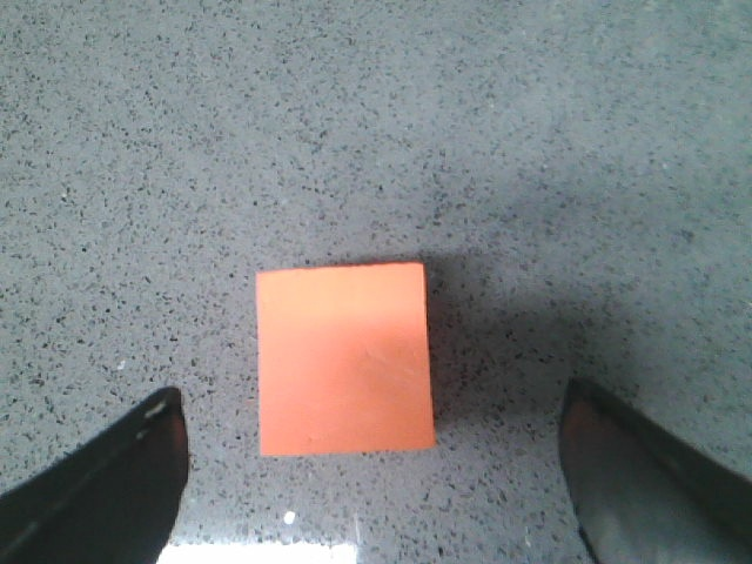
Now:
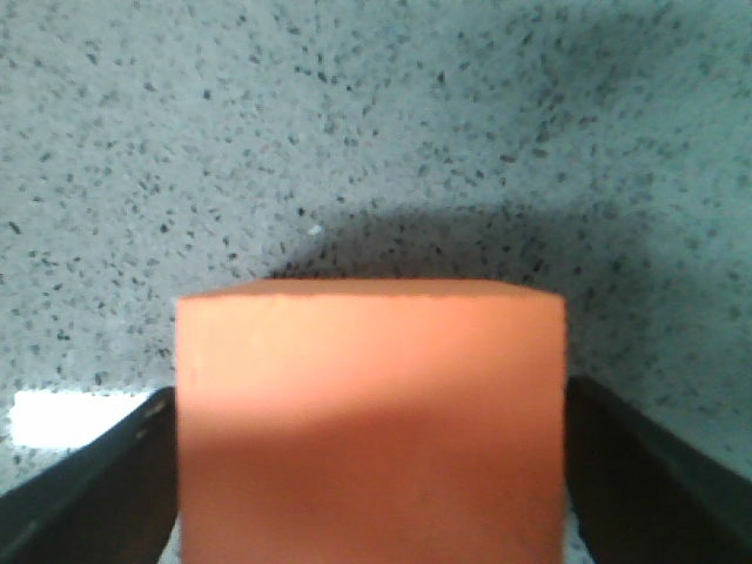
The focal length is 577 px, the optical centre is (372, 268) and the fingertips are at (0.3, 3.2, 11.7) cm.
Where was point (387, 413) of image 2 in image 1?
[349, 318]
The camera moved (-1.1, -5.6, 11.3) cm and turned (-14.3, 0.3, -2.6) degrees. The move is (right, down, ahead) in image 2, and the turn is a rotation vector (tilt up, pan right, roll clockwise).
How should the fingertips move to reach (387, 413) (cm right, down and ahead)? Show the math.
Match in image 1: (349, 318)
Lens distortion: small
Without the rotation = (349, 318) rotated by (14.3, -0.3, 2.6) degrees = (347, 172)
Parallax in y = 172 - 413 = -241 px
Pixels from centre = 172 - 268 = -96 px
Depth = (focal length * move down - pixels from centre * move ahead) / parallax = (577 * (-5.6) - (-96) * 11.3) / (-241) = (-3231.2 - (-1084.8)) / (-241) = -2146.4 / (-241) = 8.9 cm
Right of the camera = (x - centre x) * depth / focal length = (387 - 372) * 8.9 / 577 = 0.2 cm
Down from the camera = (y - centre y) * depth / focal length = (413 - 268) * 8.9 / 577 = 2.2 cm
Offset = (right, down, depth) - fingertips = (0.2, 2.2, 8.9) - (0.3, 3.2, 11.7) = (-0.1, -1.0, -2.8) cm
Between the fingers? no
